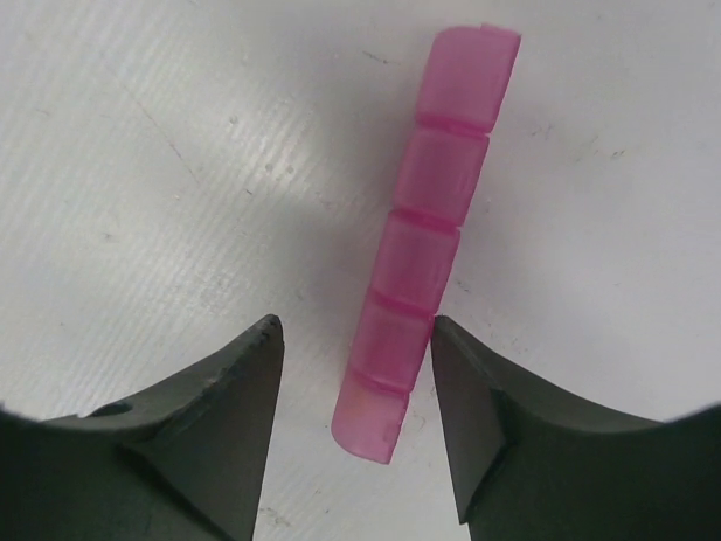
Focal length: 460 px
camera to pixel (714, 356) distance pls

0.192 m

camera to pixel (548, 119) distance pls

0.166 m

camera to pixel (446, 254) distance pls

0.158 m

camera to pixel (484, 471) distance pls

0.088 m

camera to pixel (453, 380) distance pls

0.115 m

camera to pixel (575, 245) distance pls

0.178 m

